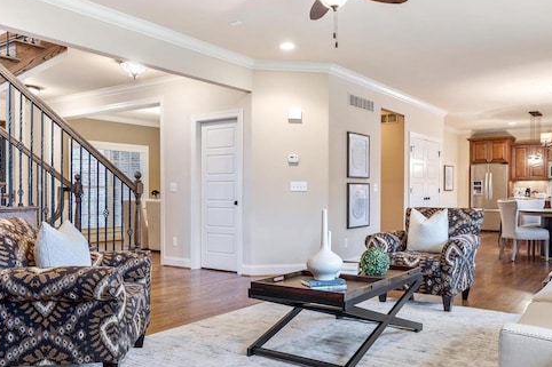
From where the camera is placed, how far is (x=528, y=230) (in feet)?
21.4

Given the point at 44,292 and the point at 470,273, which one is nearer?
the point at 44,292

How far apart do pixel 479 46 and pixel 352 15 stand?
1.74 meters

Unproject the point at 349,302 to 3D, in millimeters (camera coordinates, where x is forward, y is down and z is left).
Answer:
(2421, 641, -398)

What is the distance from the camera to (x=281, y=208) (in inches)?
224

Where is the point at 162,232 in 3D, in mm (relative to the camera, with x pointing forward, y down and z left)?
(6545, 700, 1606)

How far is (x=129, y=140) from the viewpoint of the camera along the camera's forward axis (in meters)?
10.00

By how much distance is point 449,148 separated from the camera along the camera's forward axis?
11.2 meters

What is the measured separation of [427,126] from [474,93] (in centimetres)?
128

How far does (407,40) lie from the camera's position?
4.82 metres

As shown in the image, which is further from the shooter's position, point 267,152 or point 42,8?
point 267,152

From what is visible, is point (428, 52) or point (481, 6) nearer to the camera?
point (481, 6)

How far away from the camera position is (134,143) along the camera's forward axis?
10.1 metres

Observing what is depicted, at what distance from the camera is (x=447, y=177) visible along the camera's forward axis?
33.1ft

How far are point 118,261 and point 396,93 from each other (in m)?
5.59

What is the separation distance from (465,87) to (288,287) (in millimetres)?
5577

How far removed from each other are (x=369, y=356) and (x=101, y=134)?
8147mm

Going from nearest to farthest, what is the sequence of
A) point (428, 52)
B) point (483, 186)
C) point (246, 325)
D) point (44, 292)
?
point (44, 292), point (246, 325), point (428, 52), point (483, 186)

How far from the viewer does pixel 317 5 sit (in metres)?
3.29

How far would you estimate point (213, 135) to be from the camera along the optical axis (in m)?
6.12

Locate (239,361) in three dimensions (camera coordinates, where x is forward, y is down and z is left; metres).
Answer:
(2.74, 1.08, 0.21)

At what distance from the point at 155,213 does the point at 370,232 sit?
3656mm

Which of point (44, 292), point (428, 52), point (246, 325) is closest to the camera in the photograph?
point (44, 292)
